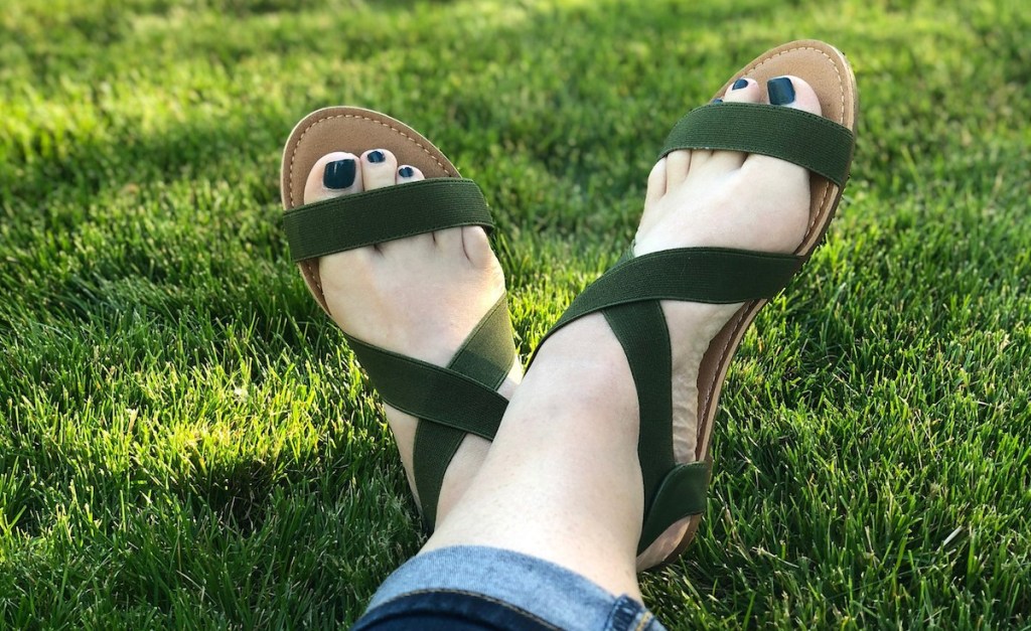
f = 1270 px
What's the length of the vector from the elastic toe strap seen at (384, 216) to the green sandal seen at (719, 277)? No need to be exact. Straight line: 16 centimeters.
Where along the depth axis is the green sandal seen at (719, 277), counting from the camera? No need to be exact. About 54 centimeters from the camera.
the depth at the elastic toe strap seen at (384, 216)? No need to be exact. It's about 59 centimeters away.
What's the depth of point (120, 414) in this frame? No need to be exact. Approximately 53 centimeters.
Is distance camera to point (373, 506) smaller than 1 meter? yes
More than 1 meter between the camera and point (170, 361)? no
